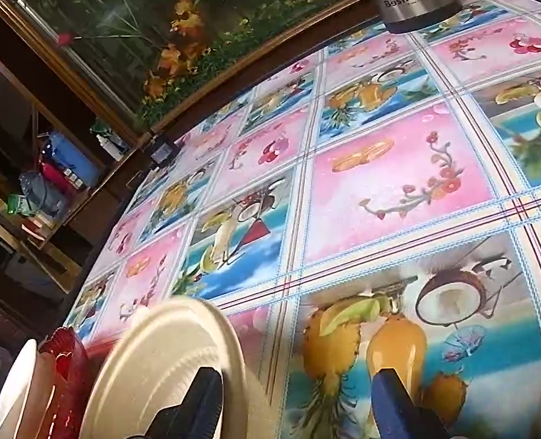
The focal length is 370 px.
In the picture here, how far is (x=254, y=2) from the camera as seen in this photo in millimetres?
1211

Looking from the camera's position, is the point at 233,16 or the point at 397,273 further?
the point at 233,16

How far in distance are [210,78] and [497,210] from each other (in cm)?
139.9

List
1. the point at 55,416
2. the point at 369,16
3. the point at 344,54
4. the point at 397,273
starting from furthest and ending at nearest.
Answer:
the point at 369,16 > the point at 344,54 > the point at 55,416 > the point at 397,273

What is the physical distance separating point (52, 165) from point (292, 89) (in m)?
1.84

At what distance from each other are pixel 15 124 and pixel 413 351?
2.65 meters

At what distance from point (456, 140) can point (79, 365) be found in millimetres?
337

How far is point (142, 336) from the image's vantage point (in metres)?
0.20

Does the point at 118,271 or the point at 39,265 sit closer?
the point at 118,271

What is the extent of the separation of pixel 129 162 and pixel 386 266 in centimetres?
162.2

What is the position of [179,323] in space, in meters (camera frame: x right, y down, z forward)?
(-0.050, 0.055, 0.186)

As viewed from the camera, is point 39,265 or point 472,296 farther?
point 39,265

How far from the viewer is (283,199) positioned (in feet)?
0.98

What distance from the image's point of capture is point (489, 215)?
162mm

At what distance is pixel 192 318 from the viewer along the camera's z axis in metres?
0.17

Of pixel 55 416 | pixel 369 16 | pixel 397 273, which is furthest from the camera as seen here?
pixel 369 16

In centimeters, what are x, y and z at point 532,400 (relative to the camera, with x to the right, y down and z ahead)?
(9.2, 6.0, 9.1)

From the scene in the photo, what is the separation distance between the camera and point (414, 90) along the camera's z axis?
12.05 inches

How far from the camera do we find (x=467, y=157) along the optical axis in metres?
0.20

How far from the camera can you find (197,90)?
140.6 cm

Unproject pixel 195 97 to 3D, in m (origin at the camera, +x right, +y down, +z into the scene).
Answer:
(-0.305, -0.499, 1.403)

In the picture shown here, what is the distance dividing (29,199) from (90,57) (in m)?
0.87

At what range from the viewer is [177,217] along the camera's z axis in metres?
0.44
